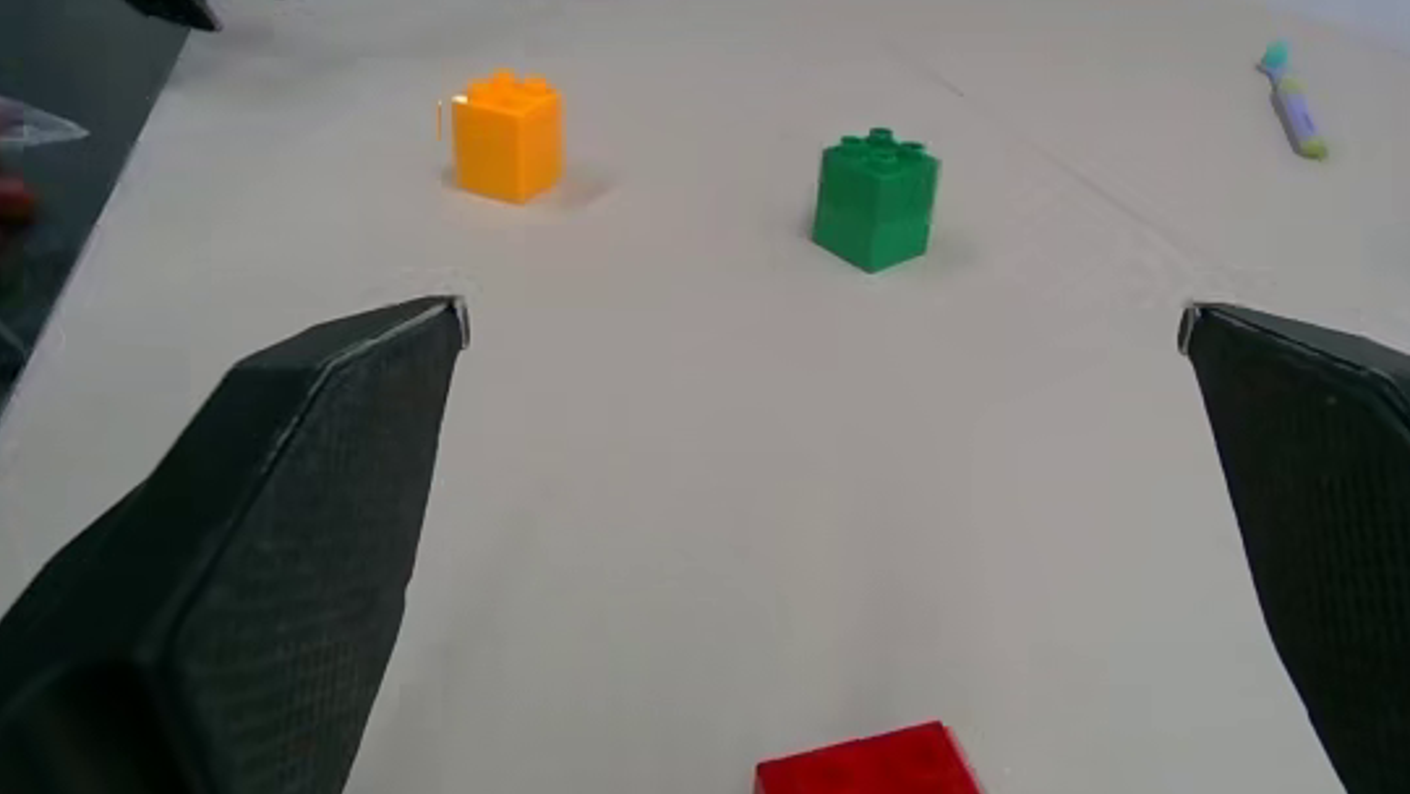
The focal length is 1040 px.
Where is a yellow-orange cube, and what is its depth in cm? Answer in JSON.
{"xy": [505, 121], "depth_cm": 38.6}
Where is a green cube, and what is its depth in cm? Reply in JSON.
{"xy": [876, 194], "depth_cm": 36.2}
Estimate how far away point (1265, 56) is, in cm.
67.2
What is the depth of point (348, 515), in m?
0.07
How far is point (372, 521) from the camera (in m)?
0.08
